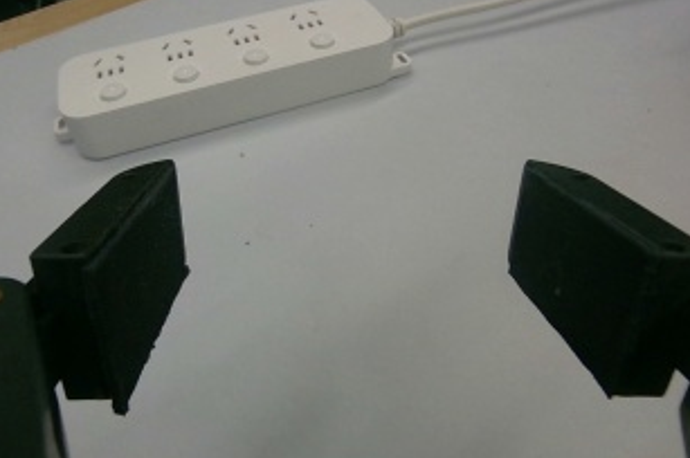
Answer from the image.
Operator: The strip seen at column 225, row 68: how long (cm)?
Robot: 19.7 centimetres
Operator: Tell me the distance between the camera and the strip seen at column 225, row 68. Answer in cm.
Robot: 28.6 centimetres
